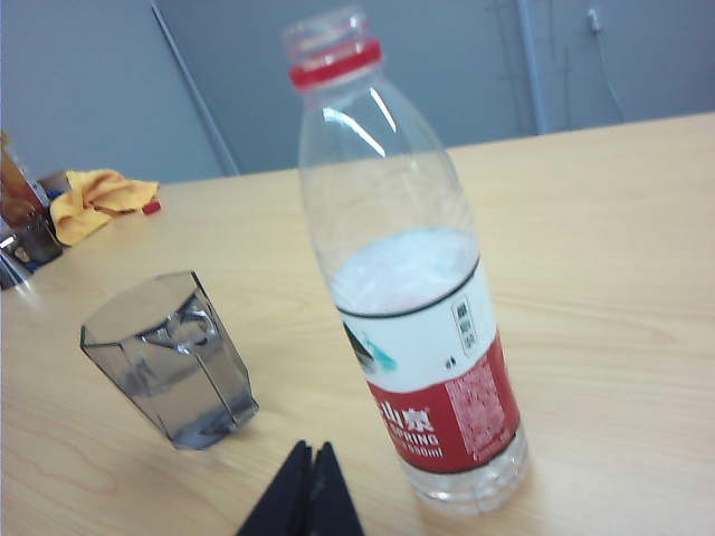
What's the distance to the spot at 620,487 from the camera position (centimetres)? Roughly is fine. Leave out the unit.
=> 23
Report the depth value at the spot at 455,276. In centimetres, please. Roughly is fine. Leave out the unit.
=> 19
Tell me whether the spot at 336,122 is closer to the camera than the spot at 682,106.
=> Yes.
How far does the spot at 50,475 lie from the point of view of this shot (centimetres)? Roughly is fine. Leave out the unit.
=> 38
What's the 3D distance the spot at 455,276 to the spot at 683,226 (centimetres)? Roughly is fine. Leave out the unit.
=> 30
What's the z-distance of the spot at 683,226 from the camera (centimetres)? Roughly is fine. Leave out the unit.
=> 39
